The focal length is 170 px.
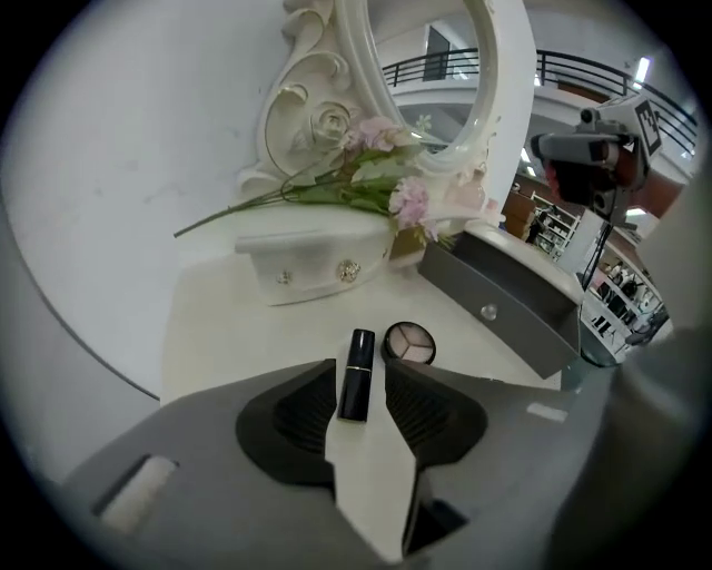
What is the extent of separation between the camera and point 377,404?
0.384 feet

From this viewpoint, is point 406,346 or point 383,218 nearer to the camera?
point 406,346

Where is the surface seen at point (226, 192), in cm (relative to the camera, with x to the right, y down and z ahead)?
(-17.4, -12.0, 17.4)

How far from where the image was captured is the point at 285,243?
0.12m

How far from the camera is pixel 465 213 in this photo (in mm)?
312

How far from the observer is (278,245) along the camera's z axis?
12.1 centimetres

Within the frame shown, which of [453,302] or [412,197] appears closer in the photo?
[412,197]

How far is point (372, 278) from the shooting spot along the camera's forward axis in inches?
9.30

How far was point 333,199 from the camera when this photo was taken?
17.6 centimetres

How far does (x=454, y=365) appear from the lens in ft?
0.48

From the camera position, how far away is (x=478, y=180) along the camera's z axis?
0.35 meters

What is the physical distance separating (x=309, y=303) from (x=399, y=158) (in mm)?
185

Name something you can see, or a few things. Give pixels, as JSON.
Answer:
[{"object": "gold band", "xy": [357, 370]}]

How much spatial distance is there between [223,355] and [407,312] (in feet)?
0.66

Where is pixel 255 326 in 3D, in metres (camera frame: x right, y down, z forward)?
(-0.106, 0.047, 0.156)

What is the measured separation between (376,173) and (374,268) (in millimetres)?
118

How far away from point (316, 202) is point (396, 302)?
0.15 metres

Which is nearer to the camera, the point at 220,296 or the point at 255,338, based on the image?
the point at 255,338
